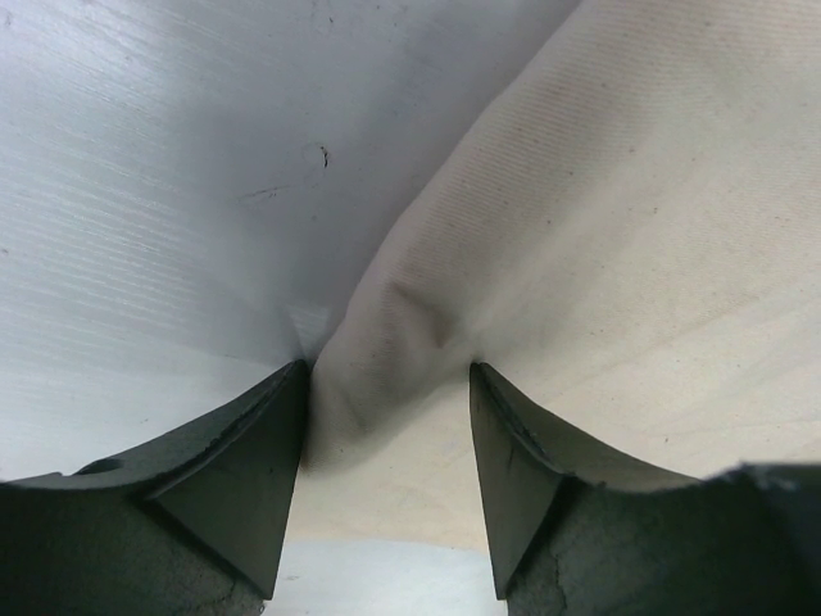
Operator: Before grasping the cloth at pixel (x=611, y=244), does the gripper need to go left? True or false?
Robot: false
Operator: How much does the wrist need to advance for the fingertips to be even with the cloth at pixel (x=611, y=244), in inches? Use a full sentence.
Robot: To be level with the cloth at pixel (x=611, y=244), the gripper must still advance 0.3 inches.
